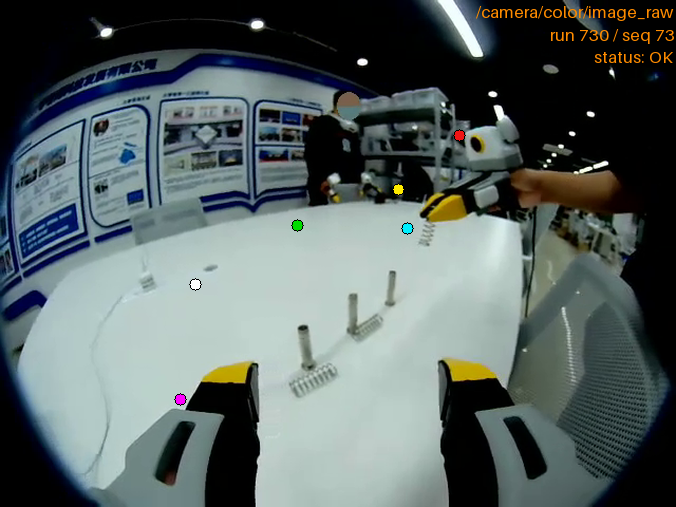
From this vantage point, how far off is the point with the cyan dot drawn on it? Looks like 85.4 cm.
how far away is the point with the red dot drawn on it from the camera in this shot Roughly 259.3 cm from the viewpoint.
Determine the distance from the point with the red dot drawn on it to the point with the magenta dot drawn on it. Roughly 362.5 cm in a straight line.
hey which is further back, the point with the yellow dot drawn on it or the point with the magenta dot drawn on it The point with the yellow dot drawn on it.
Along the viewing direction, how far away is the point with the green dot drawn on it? It's about 89.0 cm away.
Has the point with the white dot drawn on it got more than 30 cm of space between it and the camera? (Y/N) Y.
